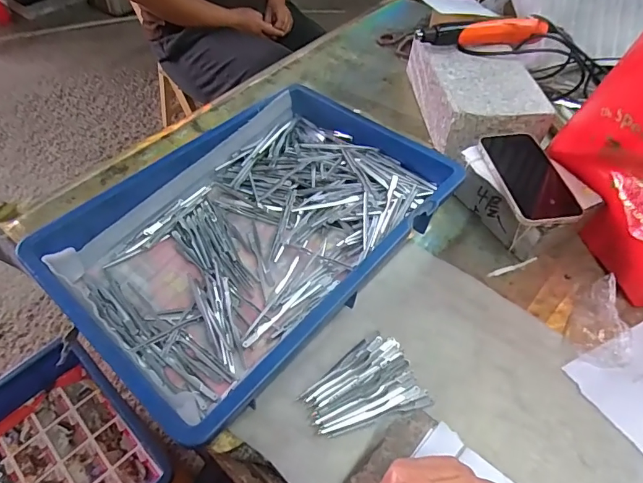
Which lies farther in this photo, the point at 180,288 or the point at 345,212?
the point at 345,212

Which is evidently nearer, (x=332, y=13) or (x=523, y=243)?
(x=523, y=243)

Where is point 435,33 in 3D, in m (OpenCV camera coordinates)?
(0.166, -0.305, 0.652)

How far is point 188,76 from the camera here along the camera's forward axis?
970 mm

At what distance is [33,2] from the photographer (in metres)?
1.525

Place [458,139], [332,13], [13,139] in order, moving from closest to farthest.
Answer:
[458,139] < [13,139] < [332,13]

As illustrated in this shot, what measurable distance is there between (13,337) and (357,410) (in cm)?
92.7

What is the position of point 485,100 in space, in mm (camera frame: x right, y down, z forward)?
(222, -191, 609)

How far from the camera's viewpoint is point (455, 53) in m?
0.682

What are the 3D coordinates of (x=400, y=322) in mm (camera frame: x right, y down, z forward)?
(84, 87, 476)

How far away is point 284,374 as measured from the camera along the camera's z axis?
0.430 meters

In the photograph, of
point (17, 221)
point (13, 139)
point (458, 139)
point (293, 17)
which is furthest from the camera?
point (13, 139)

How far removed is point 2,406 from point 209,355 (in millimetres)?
406

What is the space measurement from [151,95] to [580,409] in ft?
4.882

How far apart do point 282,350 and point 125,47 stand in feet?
5.383

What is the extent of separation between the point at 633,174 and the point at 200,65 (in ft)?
2.639

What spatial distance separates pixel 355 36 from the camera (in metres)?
0.838

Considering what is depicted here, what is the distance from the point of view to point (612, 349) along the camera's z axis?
46.3cm

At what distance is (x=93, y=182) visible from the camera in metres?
0.570

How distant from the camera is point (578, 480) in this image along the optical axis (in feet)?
1.277

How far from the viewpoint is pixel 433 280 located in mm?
513

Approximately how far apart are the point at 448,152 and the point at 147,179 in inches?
16.05
